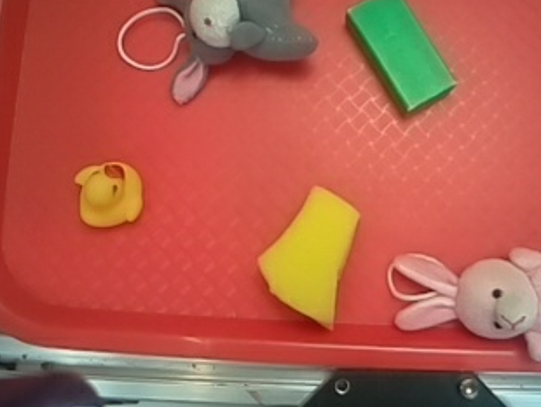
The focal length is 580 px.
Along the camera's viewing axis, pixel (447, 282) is 265 millimetres out.
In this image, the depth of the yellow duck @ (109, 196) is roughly 287 millimetres.
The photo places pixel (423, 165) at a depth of 281 millimetres.
